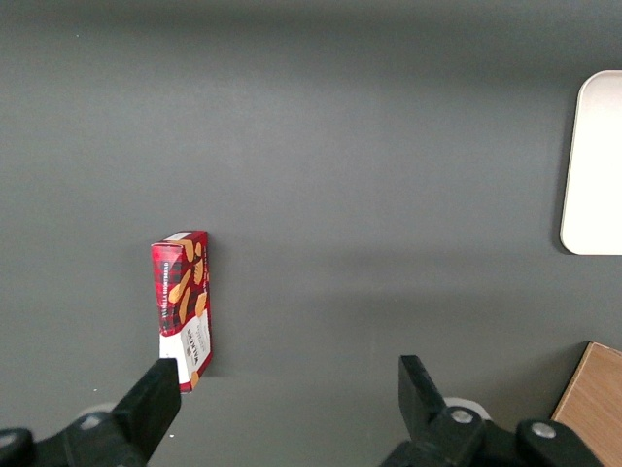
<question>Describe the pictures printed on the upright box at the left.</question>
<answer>It has golden-brown, rounded biscuit-like shapes printed over a dark checked pattern.</answer>
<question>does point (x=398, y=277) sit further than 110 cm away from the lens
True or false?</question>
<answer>False</answer>
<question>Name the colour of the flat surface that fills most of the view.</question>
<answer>Grey</answer>
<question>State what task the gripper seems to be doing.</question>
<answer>It seems to be approaching the red box, perhaps to pick it up.</answer>
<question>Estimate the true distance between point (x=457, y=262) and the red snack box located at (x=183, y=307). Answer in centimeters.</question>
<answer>38.9 cm</answer>
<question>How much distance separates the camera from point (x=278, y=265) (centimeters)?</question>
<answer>55.5 cm</answer>
